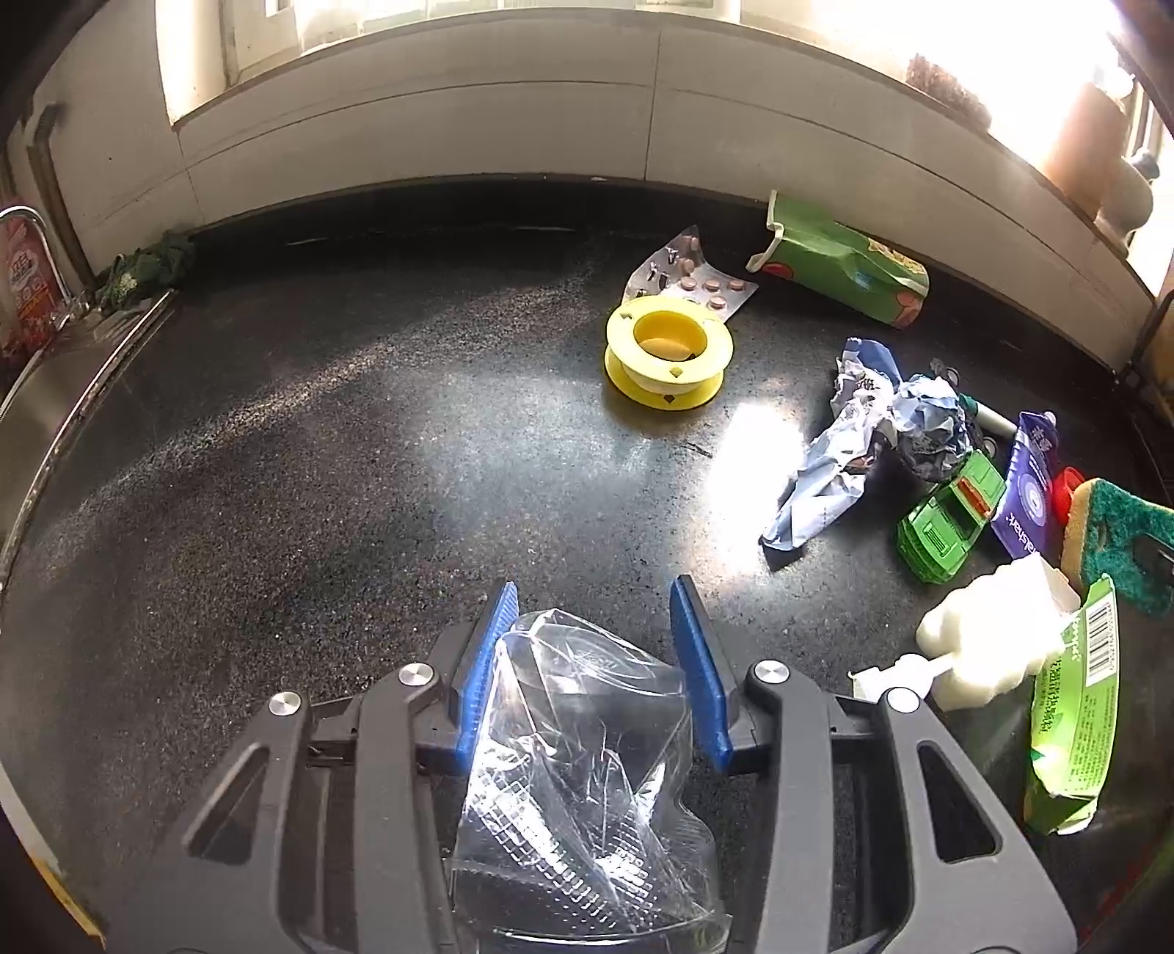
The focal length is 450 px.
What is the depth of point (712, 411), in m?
0.19
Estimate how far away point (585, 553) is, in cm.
15.1
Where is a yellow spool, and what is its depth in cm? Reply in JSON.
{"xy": [666, 356], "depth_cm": 20.0}
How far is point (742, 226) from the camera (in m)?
0.27
